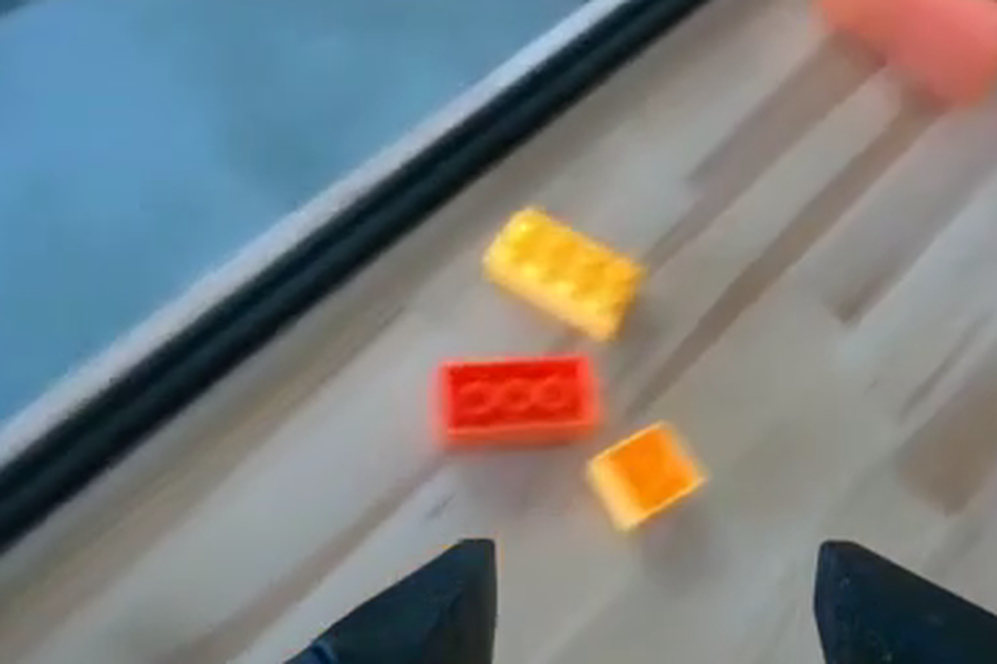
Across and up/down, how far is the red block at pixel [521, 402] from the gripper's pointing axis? left by 4.2 centimetres, down by 5.3 centimetres
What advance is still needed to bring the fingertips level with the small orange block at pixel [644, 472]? 22.6 centimetres
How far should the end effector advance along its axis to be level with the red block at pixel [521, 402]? 24.6 centimetres
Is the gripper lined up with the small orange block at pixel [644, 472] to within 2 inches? no
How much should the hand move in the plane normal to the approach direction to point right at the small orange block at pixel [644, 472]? right by 1.0 centimetres, down by 7.7 centimetres
